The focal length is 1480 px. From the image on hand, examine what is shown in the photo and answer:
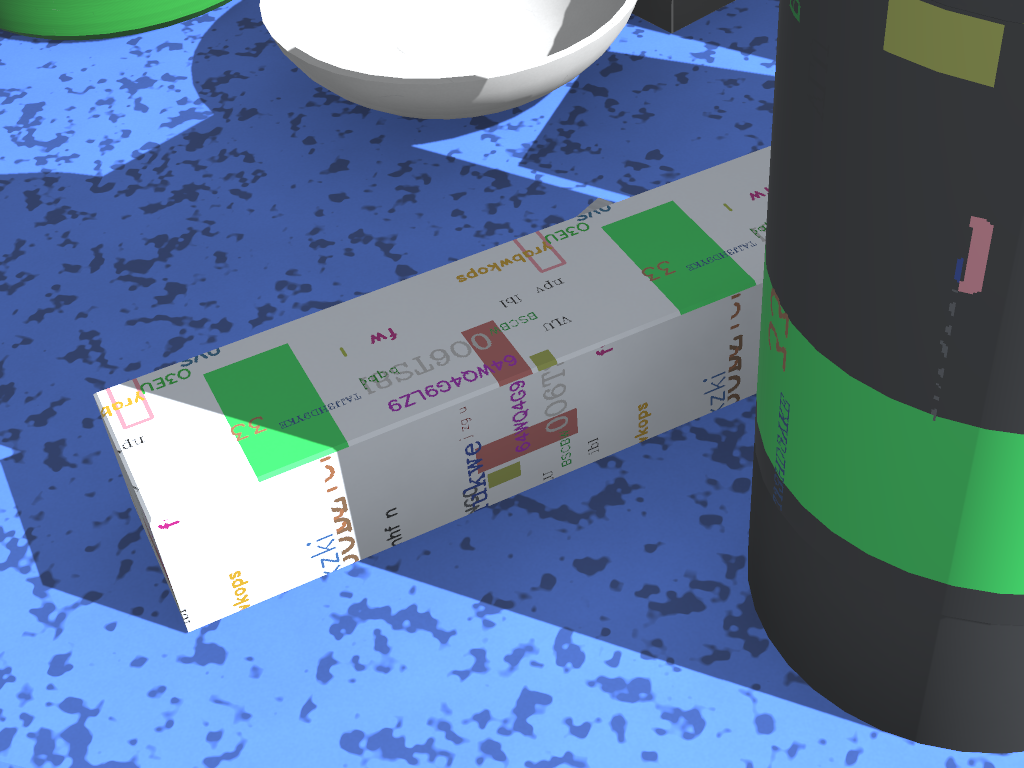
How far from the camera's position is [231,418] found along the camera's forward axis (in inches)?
12.35

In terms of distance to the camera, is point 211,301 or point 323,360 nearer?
point 323,360

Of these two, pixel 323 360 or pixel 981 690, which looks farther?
pixel 323 360

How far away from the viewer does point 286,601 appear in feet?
1.060

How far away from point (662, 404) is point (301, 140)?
0.552ft

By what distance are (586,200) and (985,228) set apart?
22.4 cm

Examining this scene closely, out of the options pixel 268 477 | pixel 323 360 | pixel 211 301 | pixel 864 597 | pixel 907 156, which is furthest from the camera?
pixel 211 301

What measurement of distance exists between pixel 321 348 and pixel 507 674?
0.083 meters

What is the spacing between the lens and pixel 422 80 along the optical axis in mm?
416

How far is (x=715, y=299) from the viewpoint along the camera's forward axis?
13.04 inches

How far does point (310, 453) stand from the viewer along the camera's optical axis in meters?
0.304

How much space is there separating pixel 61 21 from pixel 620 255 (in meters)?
0.254

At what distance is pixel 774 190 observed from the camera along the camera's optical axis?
24.5 centimetres

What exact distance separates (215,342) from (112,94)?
13.6cm

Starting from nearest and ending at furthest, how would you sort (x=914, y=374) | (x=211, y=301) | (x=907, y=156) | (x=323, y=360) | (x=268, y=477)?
(x=907, y=156) < (x=914, y=374) < (x=268, y=477) < (x=323, y=360) < (x=211, y=301)

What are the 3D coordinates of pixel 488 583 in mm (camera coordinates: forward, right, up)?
(323, -5, -43)

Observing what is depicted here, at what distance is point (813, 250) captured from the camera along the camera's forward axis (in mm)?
232

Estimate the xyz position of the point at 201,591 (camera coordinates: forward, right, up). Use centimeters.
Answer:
(31.2, -6.5, -4.4)

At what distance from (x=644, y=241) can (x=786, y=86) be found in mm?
122

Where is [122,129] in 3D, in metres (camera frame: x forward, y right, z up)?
(0.466, -0.123, 0.080)

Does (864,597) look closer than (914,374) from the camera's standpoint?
No

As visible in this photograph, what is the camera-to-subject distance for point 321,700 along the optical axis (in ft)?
0.996

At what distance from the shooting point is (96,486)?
353mm
